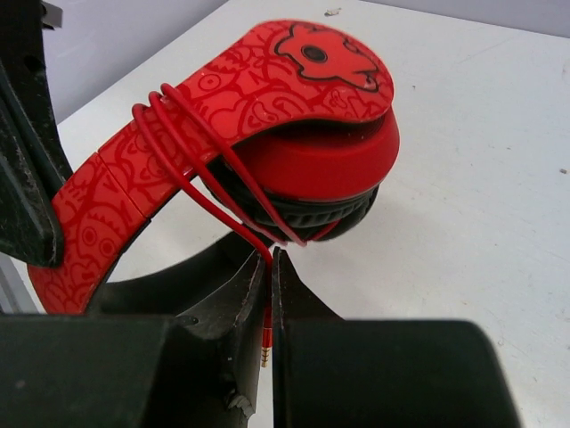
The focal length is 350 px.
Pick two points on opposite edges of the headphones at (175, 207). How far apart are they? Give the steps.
Actual size ~ 14.3 cm
Opposite edges: (37, 294), (388, 73)
Size in pixels = sqrt((388 - 37)**2 + (294 - 73)**2) = 415 px
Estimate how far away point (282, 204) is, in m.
0.118
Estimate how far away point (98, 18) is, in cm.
63.3
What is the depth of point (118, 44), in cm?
67.6
